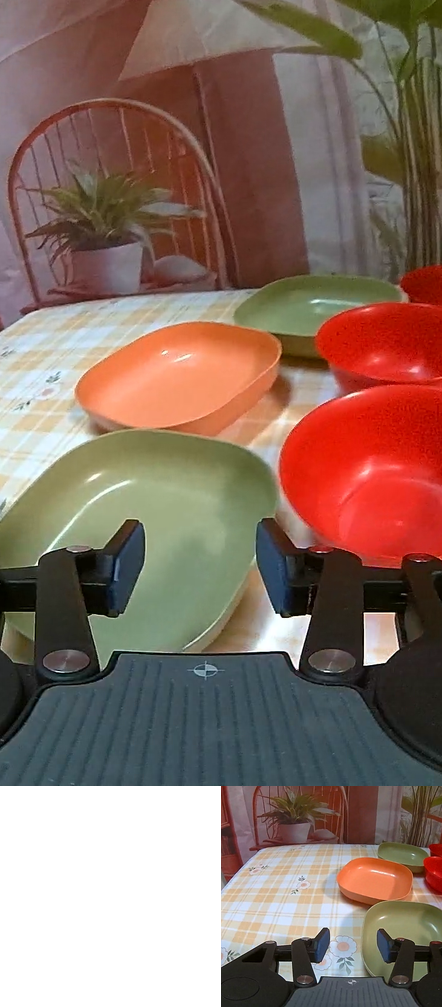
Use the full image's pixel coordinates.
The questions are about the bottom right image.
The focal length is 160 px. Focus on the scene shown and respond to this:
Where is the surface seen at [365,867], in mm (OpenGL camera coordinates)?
(81, 69, -374)

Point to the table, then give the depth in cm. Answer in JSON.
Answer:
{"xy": [273, 894], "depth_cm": 33.8}

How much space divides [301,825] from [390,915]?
522mm

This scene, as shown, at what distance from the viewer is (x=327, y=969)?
202 millimetres

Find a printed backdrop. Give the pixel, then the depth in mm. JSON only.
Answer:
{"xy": [334, 794], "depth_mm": 510}

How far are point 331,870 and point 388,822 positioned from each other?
0.348m

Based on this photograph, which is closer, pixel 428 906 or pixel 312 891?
pixel 428 906

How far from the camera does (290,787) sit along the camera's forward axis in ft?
1.659

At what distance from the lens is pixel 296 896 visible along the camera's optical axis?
32.5 centimetres

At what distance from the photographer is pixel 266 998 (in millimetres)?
47

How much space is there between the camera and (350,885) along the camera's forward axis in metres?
0.336

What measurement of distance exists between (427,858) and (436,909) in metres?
0.166

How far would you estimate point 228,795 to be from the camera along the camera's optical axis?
52.7 cm

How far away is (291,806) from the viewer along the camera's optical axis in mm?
555

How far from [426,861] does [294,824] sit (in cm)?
51.3

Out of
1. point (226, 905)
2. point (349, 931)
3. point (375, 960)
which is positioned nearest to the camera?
point (375, 960)

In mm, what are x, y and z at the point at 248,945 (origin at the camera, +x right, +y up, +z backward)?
(-141, -82, -236)

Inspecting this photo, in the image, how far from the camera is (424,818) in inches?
19.59

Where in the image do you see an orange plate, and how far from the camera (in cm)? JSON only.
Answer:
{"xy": [375, 882], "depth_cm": 34.1}

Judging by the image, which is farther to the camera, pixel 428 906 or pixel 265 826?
pixel 265 826
